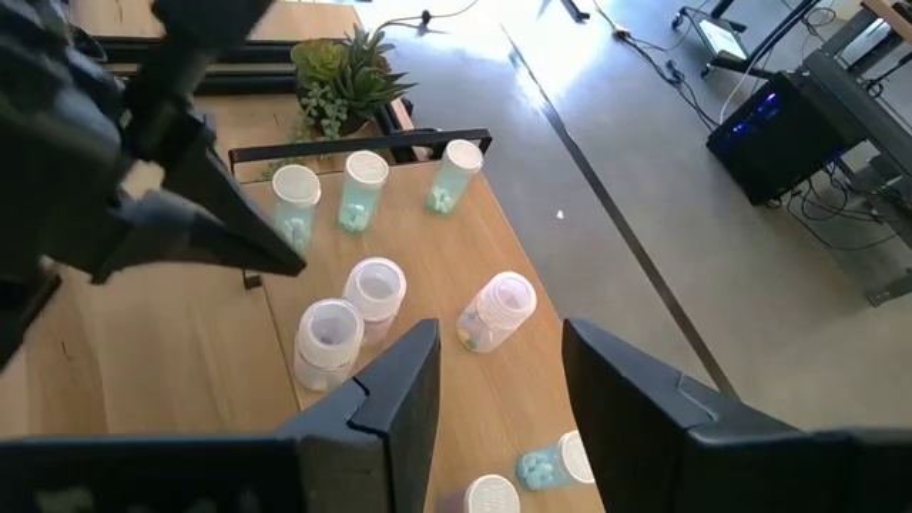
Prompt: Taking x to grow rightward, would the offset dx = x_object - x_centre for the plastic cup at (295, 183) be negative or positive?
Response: negative

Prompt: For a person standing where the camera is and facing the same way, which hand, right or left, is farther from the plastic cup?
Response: right

